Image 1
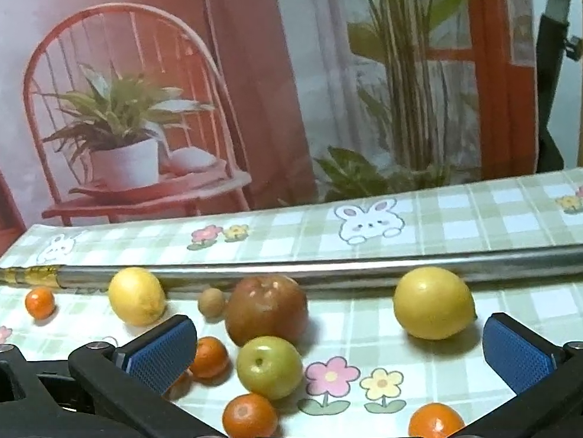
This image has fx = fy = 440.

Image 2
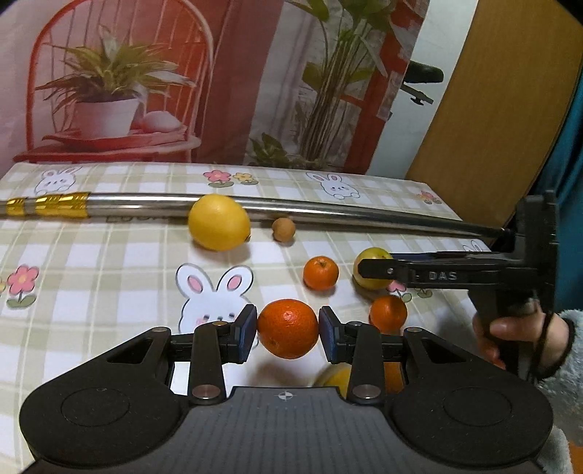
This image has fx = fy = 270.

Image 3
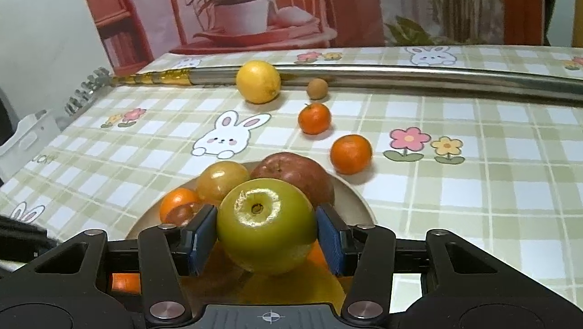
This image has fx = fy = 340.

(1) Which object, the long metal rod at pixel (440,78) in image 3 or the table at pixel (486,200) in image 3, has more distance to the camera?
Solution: the long metal rod
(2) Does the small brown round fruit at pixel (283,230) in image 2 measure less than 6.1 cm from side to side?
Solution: yes
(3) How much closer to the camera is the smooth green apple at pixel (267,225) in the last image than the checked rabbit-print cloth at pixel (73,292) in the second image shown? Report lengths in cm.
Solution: 5.6 cm
